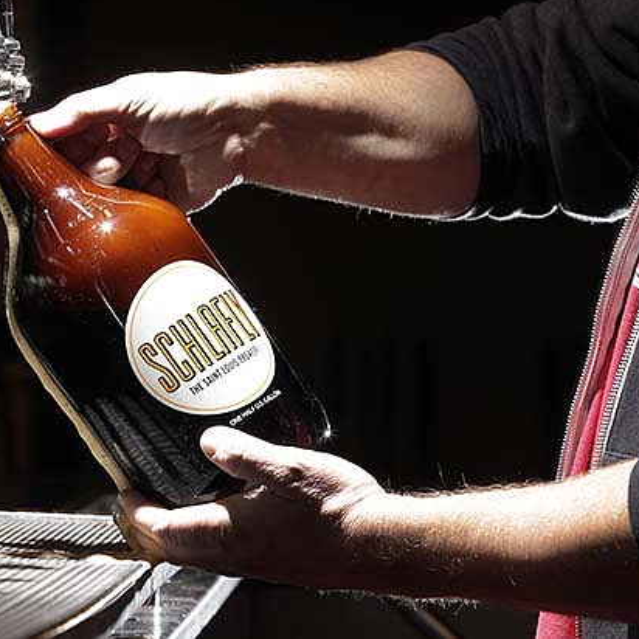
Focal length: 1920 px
From this photo, how wide is the white oval label, in cm? Tell me briefly.
I'd estimate 9.8 cm.
